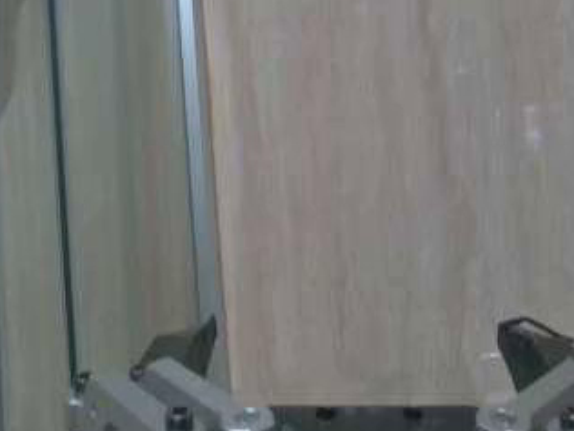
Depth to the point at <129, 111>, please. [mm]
795 mm
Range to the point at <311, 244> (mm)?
914 mm
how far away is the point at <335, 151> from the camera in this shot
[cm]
91.3 cm
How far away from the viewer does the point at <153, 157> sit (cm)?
85.6 cm
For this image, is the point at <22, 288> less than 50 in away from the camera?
yes
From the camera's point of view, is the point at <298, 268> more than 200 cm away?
no
